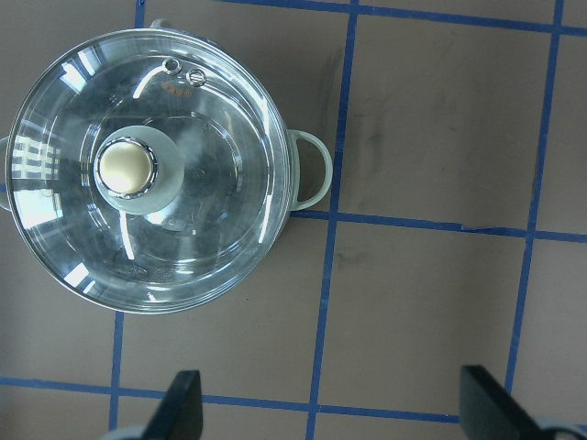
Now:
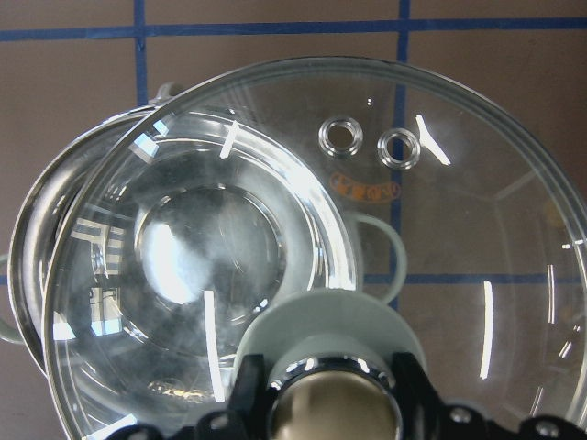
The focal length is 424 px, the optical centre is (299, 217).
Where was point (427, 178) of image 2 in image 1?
[364, 133]
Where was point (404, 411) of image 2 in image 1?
on the gripper
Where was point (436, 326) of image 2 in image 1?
[363, 259]
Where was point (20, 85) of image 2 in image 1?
[36, 22]
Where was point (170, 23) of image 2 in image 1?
out of view
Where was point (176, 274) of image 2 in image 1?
hidden
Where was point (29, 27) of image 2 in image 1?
out of view
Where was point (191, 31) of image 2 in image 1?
out of view
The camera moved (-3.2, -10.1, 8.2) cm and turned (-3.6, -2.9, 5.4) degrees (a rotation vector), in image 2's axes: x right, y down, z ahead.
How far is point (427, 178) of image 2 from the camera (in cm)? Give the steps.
Match in image 1: (364, 133)
Lens distortion: small
Without the rotation = (364, 133) rotated by (3.6, 2.9, -5.4) degrees = (378, 97)
Disparity in y = 97 - 178 = -81 px
Pixels from centre = 97 - 217 = -120 px
Depth = (focal length * move down - pixels from centre * move ahead) / disparity = (424 * (-10.1) - (-120) * 8.2) / (-81) = (-4282.4 - (-984)) / (-81) = -3298.4 / (-81) = 40.7 cm
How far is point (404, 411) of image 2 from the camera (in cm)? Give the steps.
Match in image 1: it moves with the camera, so can't triangulate
Depth ≈ 13.6 cm
